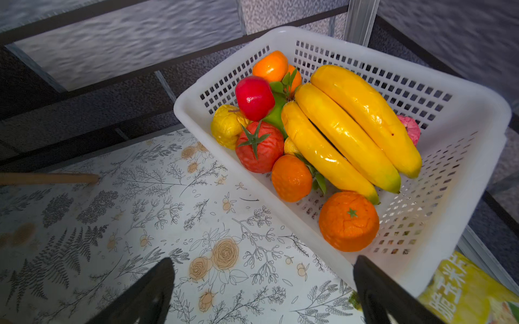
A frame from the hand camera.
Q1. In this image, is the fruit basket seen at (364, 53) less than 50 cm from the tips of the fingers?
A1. Yes

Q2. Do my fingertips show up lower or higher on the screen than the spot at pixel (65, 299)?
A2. Higher

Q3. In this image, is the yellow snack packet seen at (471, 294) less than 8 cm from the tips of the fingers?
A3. No

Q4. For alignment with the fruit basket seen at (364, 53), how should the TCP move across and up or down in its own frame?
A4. Right: 15.2 cm; up: 10.5 cm

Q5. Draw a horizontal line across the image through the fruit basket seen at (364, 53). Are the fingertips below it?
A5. Yes

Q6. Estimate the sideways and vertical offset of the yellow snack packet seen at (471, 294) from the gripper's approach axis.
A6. Right: 18.5 cm; down: 8.1 cm

